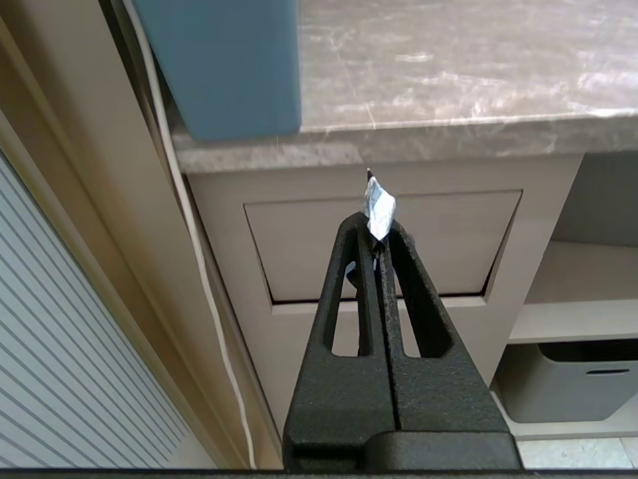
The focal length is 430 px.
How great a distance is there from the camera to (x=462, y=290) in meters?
0.567

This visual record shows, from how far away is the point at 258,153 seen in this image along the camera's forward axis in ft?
1.169

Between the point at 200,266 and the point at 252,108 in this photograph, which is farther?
the point at 200,266

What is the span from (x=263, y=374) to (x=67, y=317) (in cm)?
37.1

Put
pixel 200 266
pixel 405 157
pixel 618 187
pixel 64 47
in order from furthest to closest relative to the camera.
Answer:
pixel 618 187 > pixel 200 266 > pixel 405 157 > pixel 64 47

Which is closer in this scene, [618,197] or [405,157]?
[405,157]

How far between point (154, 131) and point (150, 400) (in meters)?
0.314

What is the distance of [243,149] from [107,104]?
0.101 m

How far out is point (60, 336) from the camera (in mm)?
357

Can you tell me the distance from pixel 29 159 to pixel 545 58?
0.435m

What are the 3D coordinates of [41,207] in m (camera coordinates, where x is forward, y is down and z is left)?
(0.331, -0.024, 0.208)

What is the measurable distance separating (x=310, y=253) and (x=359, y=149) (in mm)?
179

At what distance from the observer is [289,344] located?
622 millimetres

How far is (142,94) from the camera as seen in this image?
1.046 feet

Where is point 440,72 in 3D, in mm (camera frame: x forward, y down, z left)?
(387, -150, -109)

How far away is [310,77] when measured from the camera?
1.285ft

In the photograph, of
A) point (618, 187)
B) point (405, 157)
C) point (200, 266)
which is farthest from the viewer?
point (618, 187)

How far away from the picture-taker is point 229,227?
46.1cm

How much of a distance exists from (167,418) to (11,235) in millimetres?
319

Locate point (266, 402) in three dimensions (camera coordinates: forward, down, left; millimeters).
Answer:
(734, 276, 90)

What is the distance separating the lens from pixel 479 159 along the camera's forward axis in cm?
40.3

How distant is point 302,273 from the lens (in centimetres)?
53.5

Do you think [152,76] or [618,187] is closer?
[152,76]
